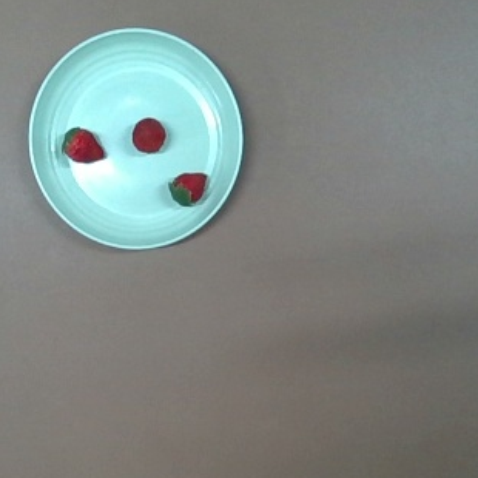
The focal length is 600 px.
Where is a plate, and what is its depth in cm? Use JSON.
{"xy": [128, 74], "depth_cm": 56.0}
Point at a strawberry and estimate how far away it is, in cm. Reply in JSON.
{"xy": [80, 144], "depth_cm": 54.8}
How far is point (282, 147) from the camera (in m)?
0.58
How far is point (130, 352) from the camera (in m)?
0.62
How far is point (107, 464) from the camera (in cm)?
63.9
